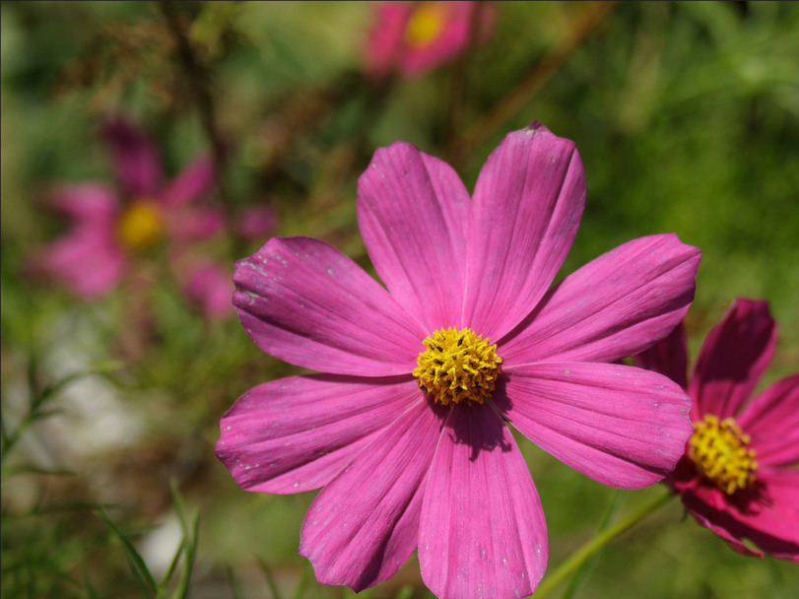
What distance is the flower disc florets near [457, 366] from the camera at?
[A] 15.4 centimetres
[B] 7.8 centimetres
A

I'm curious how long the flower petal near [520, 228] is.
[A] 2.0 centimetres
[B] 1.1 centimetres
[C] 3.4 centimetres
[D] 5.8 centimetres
C

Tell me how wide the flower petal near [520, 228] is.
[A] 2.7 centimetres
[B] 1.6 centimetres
B

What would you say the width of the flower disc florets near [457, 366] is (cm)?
1.3 centimetres.

